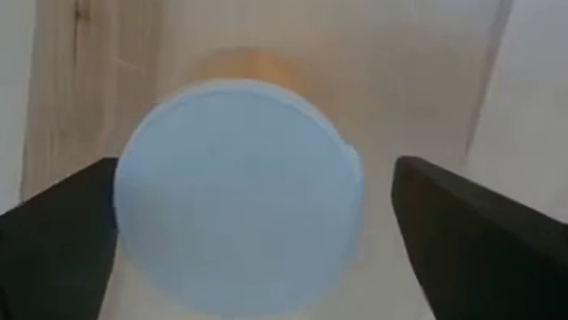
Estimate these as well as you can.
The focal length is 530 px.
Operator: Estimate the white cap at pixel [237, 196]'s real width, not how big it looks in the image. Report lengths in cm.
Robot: 4.3
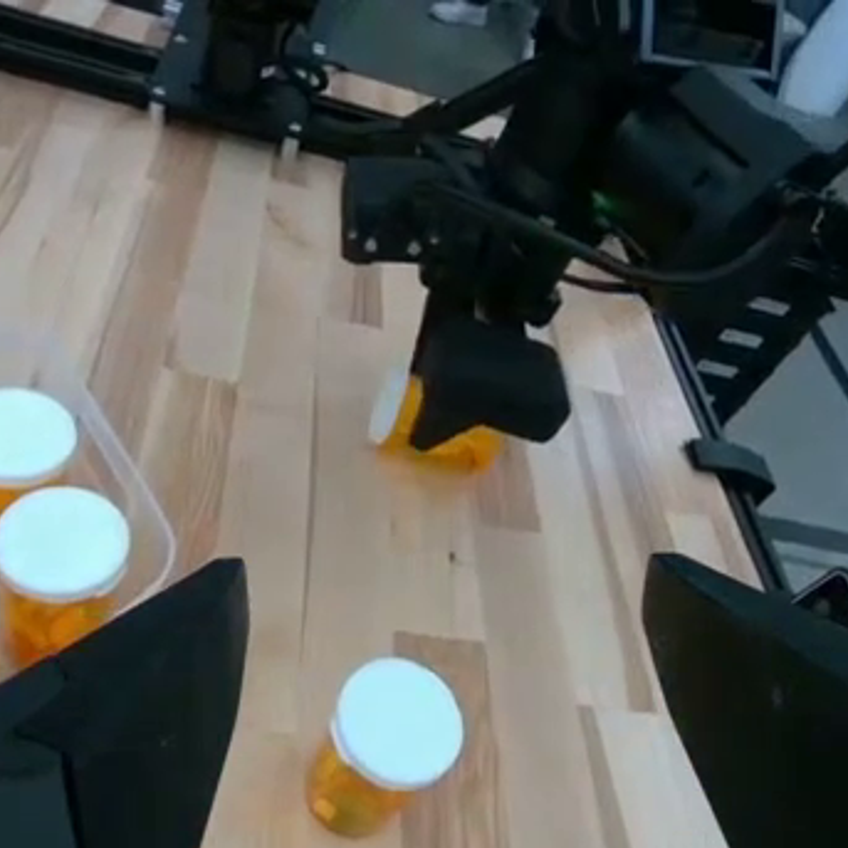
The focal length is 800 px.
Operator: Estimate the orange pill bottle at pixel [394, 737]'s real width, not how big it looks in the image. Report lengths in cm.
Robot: 4.0
